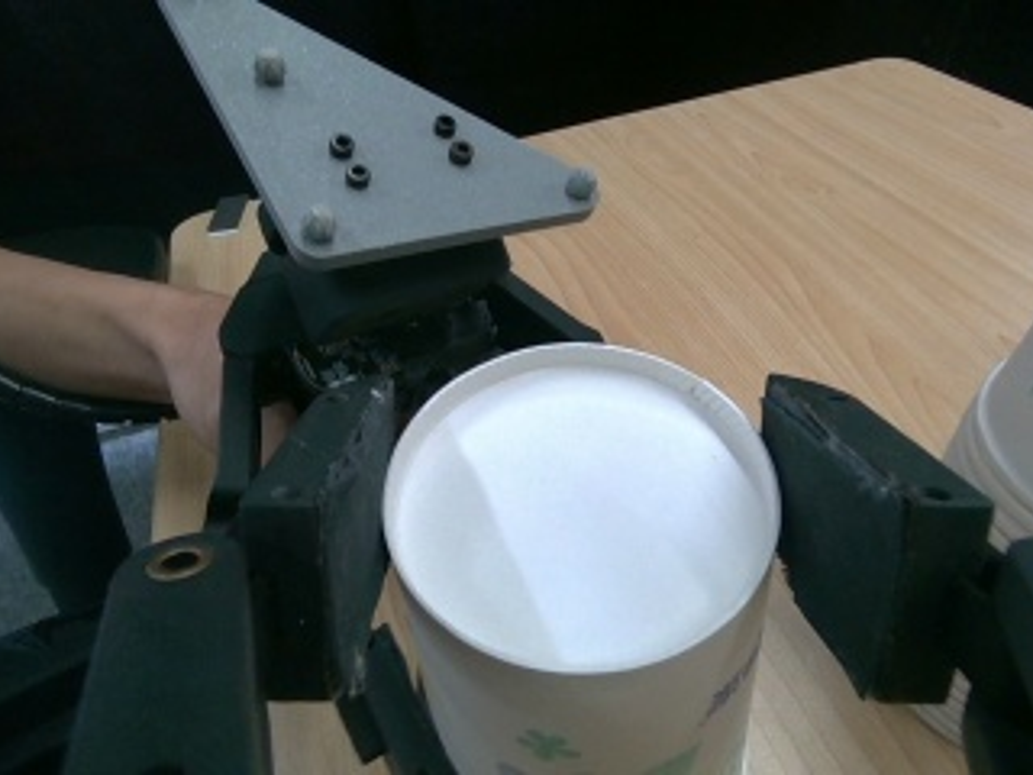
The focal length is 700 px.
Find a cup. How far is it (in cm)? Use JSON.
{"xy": [576, 518], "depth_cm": 8.4}
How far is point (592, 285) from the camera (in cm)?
38.8
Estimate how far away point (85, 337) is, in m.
0.26
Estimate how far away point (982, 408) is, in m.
0.17
